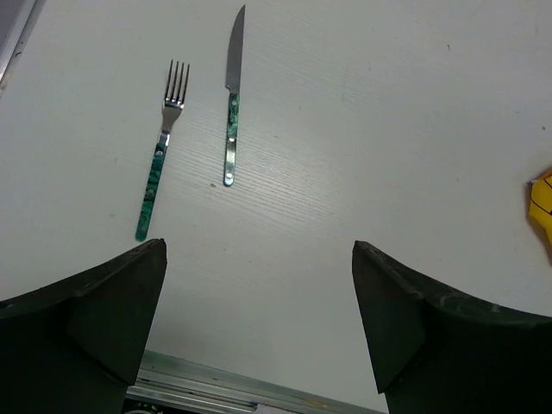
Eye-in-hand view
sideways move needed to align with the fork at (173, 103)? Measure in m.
0.113 m to the left.
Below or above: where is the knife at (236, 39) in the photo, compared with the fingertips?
Above.
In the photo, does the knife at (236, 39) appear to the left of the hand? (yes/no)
Yes.
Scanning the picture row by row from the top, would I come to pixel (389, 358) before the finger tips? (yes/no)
No.
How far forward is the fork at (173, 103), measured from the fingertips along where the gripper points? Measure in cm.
Around 27.8 cm.
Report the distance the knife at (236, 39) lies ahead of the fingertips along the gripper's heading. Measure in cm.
Around 36.0 cm.
